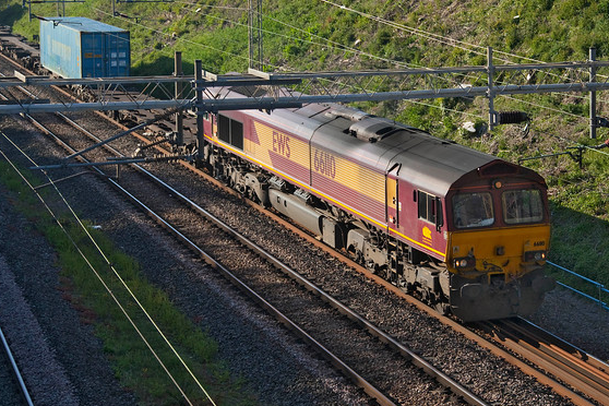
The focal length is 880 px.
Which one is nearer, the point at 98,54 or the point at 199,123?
the point at 199,123

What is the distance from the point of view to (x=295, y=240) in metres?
24.2

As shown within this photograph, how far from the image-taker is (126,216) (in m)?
25.8

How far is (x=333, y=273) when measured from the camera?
21653mm

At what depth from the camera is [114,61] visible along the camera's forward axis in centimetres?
4085

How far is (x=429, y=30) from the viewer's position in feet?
124

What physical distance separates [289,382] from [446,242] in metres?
4.40

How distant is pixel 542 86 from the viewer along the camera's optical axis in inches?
754

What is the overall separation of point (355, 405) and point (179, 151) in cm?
941

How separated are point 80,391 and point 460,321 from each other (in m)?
8.15

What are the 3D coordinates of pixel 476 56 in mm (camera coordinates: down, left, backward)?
(-5686, -6638, -34220)

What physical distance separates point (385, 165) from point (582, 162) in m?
9.13

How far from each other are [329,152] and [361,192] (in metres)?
1.73

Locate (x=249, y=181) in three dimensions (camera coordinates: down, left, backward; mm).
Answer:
(-667, 1728, -27407)

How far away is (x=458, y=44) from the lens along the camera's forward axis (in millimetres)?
35517

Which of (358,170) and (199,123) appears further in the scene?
(358,170)

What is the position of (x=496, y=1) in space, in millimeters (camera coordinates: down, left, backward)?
(-8307, -7883, -36437)

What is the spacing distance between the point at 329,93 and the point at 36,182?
43.2ft

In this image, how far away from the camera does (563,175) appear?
26420 millimetres

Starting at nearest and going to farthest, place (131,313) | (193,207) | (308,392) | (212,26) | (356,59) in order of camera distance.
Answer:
1. (308,392)
2. (131,313)
3. (193,207)
4. (356,59)
5. (212,26)

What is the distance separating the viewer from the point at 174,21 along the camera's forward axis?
57.0 meters

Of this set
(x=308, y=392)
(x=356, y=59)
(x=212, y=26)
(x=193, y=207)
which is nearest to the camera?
(x=308, y=392)

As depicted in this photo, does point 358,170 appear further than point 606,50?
No
